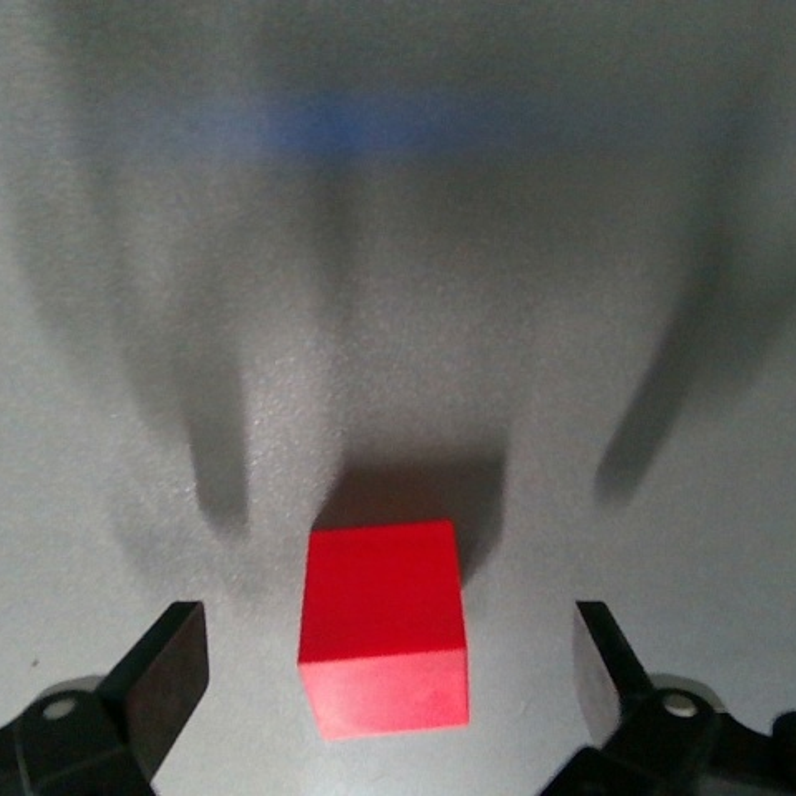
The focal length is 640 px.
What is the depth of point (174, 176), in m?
0.104
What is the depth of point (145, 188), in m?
0.105
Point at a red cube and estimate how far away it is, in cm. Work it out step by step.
Position in the image: (383, 629)
Endpoints: (371, 527), (389, 732)
Span in the image = √((389 - 371)² + (732 - 527)²) = 206 px
Actual span ≈ 4.7 cm
Distance from the camera = focal length × actual span / span in the image = 640 × 4.7 / 206 = 14.6 cm
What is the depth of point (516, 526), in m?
0.163
